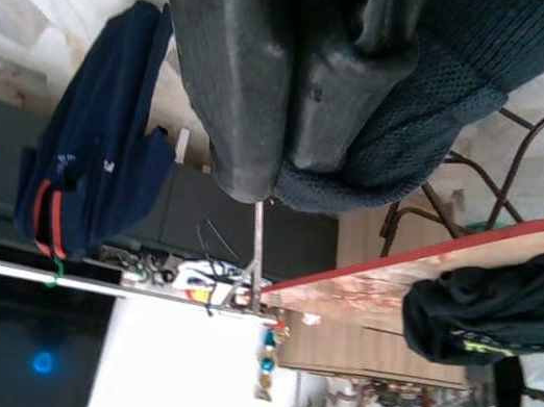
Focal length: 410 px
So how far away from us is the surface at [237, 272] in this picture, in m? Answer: approximately 1.464 m
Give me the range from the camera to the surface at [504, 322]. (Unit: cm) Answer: approximately 68.3 cm
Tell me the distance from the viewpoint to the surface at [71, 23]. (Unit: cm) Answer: approximately 120.5 cm
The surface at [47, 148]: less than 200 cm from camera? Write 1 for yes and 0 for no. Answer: 1
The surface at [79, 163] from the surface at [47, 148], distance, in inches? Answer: approximately 4.3 in
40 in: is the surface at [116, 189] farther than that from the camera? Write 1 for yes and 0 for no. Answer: 0
